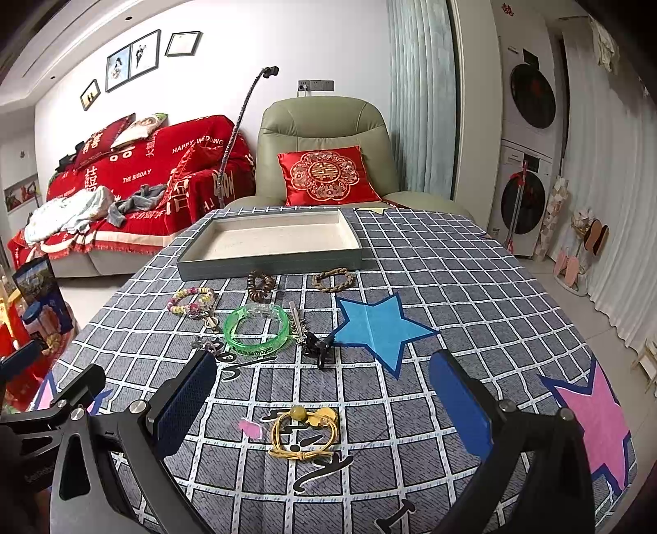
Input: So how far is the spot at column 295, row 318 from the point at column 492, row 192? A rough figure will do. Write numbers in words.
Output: One hundred thirty-five centimetres
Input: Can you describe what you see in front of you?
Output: Several bracelets and small trinkets lie near an empty tray on a table with a grey checked cloth, with a green armchair, a red-covered sofa and stacked laundry machines behind it.
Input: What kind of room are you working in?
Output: A home living room
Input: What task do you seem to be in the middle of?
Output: Possibly sorting bracelets into a tray
